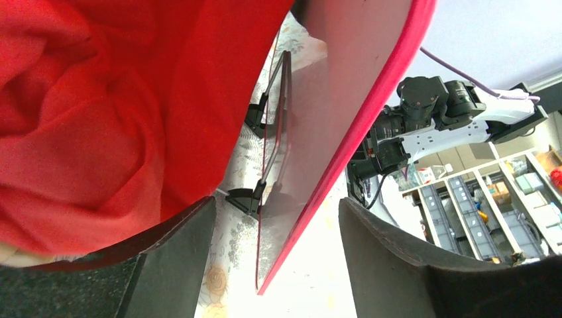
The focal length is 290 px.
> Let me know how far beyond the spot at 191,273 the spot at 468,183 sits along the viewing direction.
155.4 in
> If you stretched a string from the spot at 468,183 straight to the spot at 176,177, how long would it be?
186.1 in
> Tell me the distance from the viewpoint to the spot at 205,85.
8.9 in
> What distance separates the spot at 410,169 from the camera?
47.1 in
